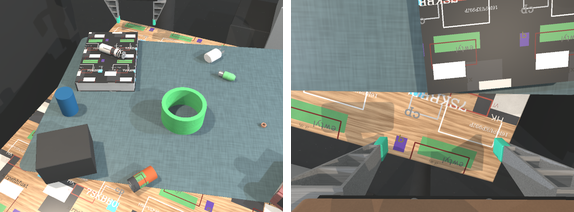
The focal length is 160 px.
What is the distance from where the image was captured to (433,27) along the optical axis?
13.0 cm

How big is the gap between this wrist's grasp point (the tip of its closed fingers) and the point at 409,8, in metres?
0.135

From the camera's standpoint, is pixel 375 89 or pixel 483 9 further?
pixel 375 89

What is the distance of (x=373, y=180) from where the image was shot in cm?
121.1

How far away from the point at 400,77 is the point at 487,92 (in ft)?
0.308

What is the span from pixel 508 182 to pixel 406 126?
4.399 feet

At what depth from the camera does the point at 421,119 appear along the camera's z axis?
17.5cm

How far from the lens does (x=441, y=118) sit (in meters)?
0.175

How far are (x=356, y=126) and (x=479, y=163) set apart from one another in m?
0.148

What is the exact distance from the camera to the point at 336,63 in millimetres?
163

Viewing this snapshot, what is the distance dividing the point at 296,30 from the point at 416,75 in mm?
127

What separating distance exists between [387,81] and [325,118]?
8.2 cm

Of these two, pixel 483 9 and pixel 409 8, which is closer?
pixel 483 9

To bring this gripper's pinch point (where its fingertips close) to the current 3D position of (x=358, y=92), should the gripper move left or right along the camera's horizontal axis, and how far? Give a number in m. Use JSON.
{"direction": "left", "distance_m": 0.087}

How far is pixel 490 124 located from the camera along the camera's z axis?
0.579ft

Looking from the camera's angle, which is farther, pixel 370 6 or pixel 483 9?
pixel 370 6

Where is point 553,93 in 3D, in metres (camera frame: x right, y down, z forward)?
(0.131, -0.014, 0.170)

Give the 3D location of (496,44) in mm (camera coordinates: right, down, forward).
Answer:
(54, -51, 132)

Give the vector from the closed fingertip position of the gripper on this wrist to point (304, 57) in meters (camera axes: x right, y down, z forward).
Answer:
(-0.140, -0.086, 0.012)

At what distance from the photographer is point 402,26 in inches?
6.17

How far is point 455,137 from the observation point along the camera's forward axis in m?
0.179

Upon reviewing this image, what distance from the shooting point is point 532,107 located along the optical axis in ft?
1.484

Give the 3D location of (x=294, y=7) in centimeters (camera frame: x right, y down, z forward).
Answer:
(-13.4, -9.6, 15.3)

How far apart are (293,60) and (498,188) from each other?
1.429m
